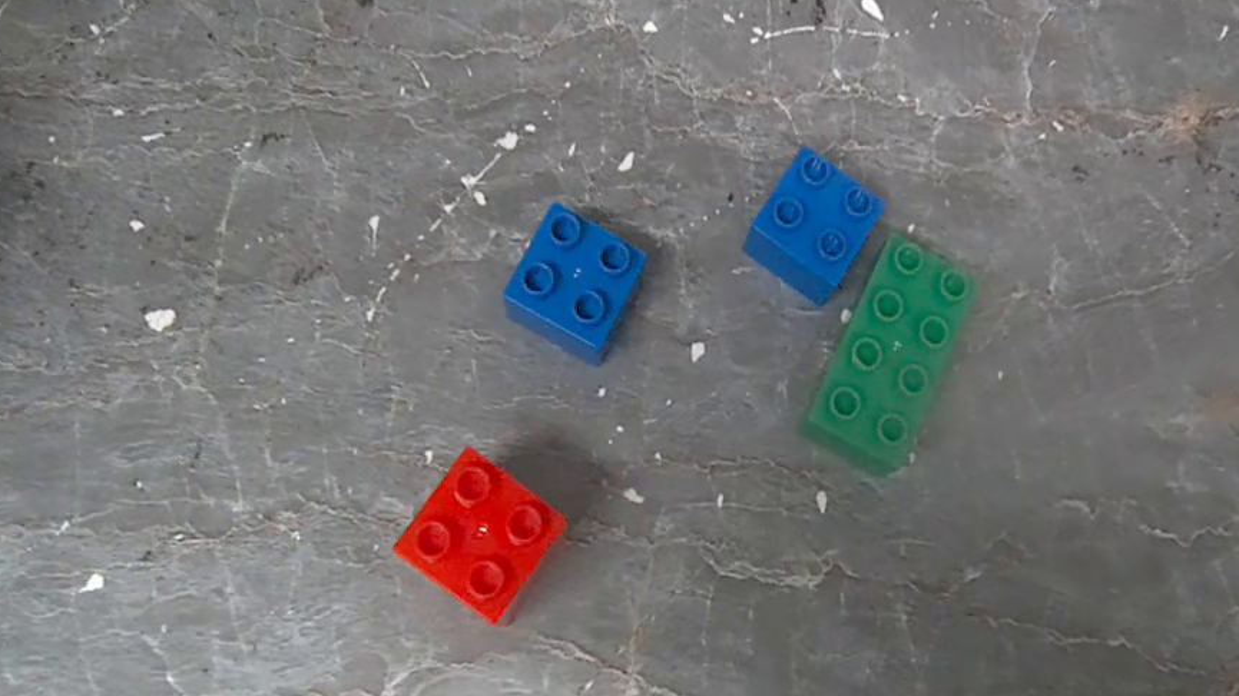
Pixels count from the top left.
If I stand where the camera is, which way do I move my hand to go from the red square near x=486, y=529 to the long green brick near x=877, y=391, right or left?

right

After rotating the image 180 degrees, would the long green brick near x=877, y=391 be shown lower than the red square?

yes

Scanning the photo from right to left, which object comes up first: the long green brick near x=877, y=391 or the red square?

the long green brick

